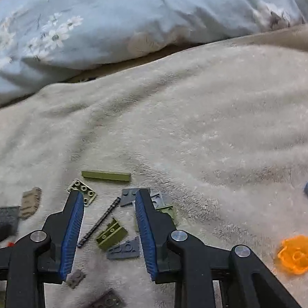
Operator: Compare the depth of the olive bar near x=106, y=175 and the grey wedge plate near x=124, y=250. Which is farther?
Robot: olive bar
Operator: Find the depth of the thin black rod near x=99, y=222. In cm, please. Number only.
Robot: 15.8
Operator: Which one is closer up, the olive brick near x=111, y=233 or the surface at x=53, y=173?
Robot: olive brick near x=111, y=233
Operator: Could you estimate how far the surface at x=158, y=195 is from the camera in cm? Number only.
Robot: 16.3
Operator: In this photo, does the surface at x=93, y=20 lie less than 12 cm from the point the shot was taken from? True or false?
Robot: False.
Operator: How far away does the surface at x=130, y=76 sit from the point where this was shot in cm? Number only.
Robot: 26.6
